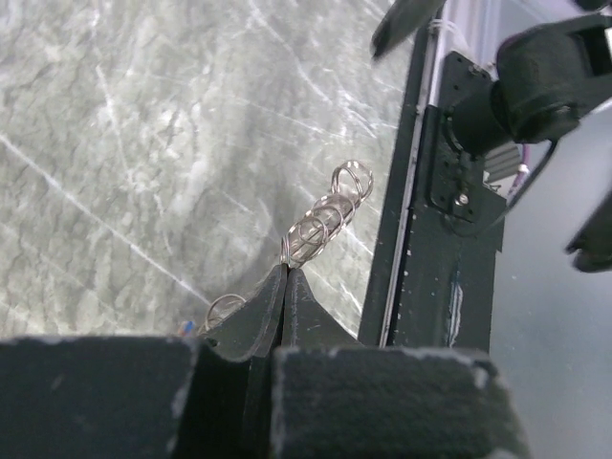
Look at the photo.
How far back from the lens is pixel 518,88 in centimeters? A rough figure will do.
about 31 cm

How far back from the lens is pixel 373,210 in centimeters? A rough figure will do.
about 35 cm

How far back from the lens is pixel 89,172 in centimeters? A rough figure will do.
about 26 cm

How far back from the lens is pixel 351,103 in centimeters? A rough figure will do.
about 37 cm

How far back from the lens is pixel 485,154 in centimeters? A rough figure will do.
about 40 cm

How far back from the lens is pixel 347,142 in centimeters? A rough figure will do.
about 36 cm

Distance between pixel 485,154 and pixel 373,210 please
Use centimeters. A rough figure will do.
about 15 cm

